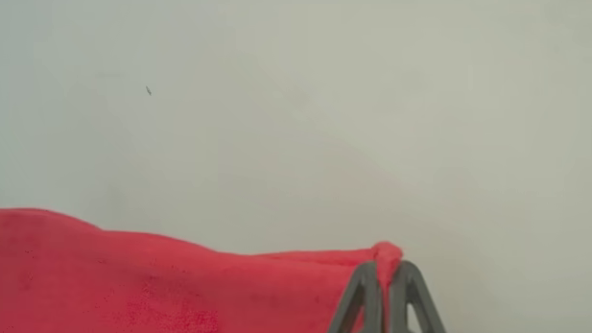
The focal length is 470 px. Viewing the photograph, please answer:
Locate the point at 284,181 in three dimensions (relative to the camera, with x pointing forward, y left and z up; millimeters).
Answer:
(516, 10, -17)

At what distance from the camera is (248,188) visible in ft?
1.754

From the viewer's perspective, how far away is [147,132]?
548 millimetres

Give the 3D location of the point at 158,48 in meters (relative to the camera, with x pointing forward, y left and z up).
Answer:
(0.501, 0.126, 0.110)

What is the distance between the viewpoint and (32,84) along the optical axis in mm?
573

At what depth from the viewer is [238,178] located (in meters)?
0.534

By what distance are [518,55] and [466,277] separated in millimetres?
243

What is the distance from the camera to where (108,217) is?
61.8 centimetres

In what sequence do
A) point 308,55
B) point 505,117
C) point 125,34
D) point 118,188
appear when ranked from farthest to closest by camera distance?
point 118,188
point 125,34
point 308,55
point 505,117

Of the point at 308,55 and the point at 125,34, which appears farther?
the point at 125,34

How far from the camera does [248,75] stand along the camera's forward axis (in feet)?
1.579

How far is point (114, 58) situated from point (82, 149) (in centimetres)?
12.3

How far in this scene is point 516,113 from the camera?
40.4 cm

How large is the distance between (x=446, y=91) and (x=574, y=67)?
0.364ft

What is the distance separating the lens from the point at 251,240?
564mm

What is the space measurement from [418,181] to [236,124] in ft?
0.632

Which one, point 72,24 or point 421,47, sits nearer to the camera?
point 421,47

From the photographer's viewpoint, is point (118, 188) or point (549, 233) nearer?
point (549, 233)

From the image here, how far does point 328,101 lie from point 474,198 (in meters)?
0.172

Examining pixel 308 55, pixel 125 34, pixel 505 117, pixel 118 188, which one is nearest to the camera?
pixel 505 117

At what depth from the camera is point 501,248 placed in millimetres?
461

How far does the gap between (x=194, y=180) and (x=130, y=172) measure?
7.7 cm

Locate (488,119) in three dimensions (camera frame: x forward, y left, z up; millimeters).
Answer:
(415, -176, 45)
